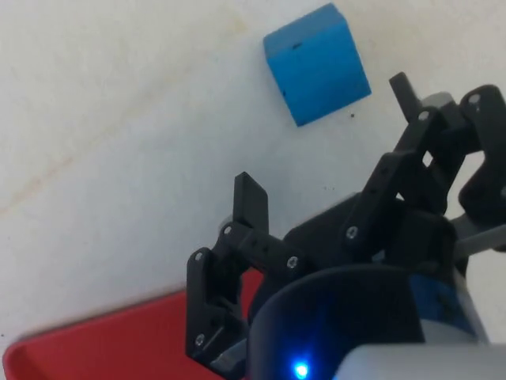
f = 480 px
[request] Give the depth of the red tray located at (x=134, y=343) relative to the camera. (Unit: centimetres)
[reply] 47.9 centimetres
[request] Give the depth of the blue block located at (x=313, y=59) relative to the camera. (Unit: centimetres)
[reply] 27.1 centimetres
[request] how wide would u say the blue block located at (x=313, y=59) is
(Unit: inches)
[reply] 1.9 inches
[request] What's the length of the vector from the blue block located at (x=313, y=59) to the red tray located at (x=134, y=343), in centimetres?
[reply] 34.0 centimetres
